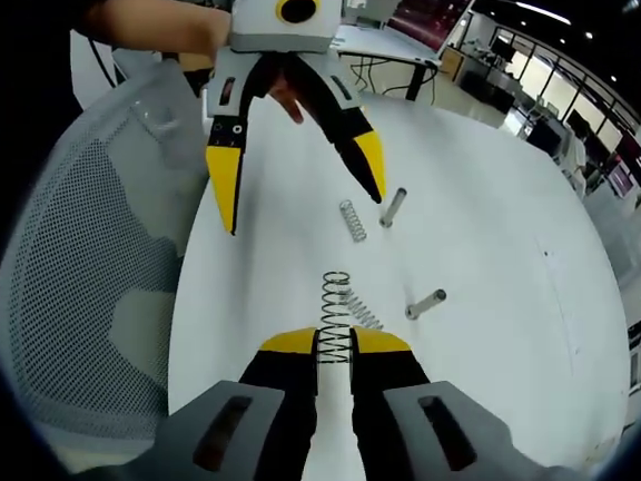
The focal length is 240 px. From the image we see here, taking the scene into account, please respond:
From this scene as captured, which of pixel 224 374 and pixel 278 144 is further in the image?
pixel 278 144

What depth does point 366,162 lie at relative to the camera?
14.4 centimetres

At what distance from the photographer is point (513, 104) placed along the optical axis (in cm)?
297.0

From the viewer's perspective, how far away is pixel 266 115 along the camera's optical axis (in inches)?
15.49

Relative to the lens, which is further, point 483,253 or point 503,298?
point 483,253

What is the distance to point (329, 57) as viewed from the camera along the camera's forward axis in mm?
139

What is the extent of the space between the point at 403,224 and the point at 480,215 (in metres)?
0.159

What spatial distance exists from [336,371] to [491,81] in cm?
547.4

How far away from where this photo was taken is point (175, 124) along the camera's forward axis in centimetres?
24.3

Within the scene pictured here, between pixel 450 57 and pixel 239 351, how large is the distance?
5.469 meters

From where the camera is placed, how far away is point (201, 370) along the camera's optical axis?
0.170m

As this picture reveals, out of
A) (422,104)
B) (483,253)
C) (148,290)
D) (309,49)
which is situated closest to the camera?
(309,49)

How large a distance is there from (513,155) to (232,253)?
75.9cm

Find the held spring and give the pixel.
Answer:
[335, 318]

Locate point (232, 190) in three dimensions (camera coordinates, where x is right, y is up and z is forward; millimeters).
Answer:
(-49, 27, 121)

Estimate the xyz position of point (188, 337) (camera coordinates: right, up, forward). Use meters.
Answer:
(-0.124, -0.093, 0.183)

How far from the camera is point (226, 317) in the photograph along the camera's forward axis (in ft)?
0.660

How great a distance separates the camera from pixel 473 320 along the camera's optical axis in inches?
8.78
